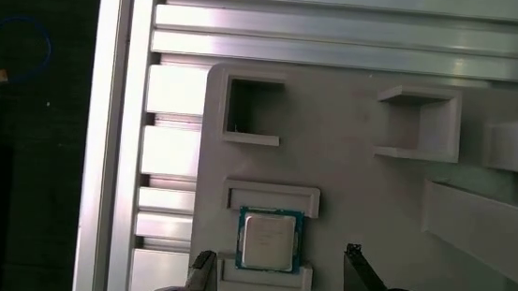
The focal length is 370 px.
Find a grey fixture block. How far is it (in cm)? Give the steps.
Position in the image: (242, 193)
Edges: (224, 193), (318, 203)
Span in pixels = √((318 − 224)² + (203 − 193)²) = 95 px
True span ≈ 5.6 cm
Depth = focal length × true span ÷ span in pixels = 370 × 5.6 ÷ 95 = 21.8 cm
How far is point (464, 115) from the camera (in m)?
0.232
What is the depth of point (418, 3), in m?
0.241
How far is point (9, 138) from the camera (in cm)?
110.9
